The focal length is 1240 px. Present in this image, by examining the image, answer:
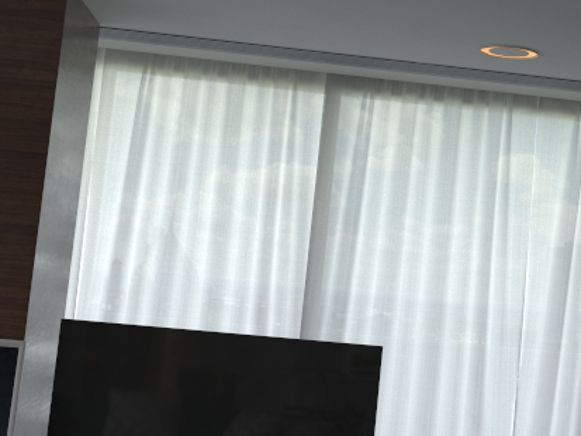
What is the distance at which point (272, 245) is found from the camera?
6.24m

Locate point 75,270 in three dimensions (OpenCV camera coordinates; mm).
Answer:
(-1035, 252, 6238)

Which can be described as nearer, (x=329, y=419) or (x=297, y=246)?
(x=329, y=419)

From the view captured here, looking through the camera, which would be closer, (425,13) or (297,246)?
(425,13)

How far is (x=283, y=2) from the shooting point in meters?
4.70

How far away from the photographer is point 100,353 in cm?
488

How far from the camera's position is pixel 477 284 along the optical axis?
6.23m

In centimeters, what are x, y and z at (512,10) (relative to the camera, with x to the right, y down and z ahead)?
(80, -75, 439)

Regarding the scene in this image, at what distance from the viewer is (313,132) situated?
20.6ft

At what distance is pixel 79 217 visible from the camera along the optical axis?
6.25m

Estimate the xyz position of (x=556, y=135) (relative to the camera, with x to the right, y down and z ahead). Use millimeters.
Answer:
(1359, -420, 6254)

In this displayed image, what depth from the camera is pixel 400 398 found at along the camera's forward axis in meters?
6.18

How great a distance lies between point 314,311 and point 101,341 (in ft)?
5.14

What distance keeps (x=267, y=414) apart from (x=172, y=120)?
6.50ft

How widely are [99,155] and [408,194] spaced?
1.54 meters

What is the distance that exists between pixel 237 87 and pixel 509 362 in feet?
6.37

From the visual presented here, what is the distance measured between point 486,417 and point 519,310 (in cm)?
56

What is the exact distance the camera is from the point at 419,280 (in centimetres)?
626

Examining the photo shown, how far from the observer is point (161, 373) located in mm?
4874

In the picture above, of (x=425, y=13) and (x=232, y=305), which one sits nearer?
(x=425, y=13)

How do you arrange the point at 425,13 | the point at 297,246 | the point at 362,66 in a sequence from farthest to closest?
the point at 297,246
the point at 362,66
the point at 425,13

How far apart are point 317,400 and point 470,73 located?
179 cm

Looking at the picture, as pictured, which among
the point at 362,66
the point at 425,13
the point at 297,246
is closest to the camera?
the point at 425,13
